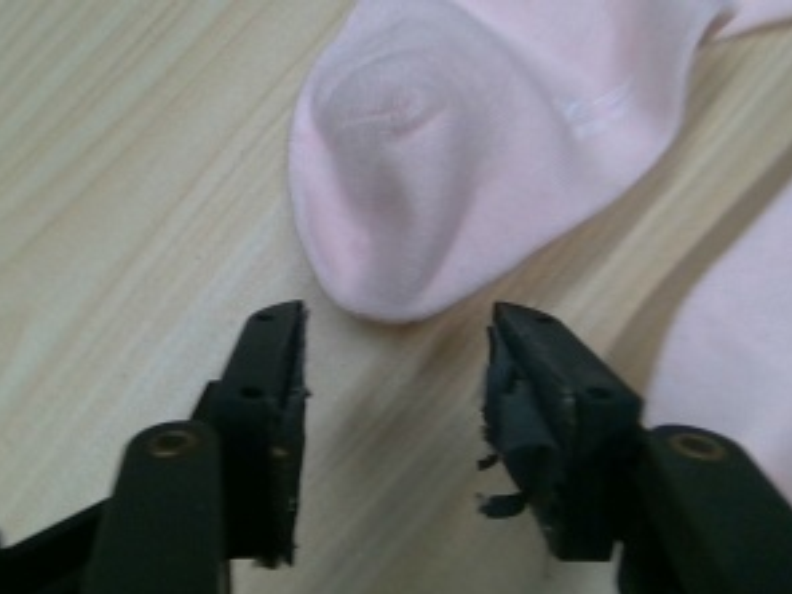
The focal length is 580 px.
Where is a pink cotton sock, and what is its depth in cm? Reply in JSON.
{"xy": [490, 111], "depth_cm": 11.2}
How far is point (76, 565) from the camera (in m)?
0.066
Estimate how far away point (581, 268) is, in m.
0.121
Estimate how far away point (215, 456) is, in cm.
6.8
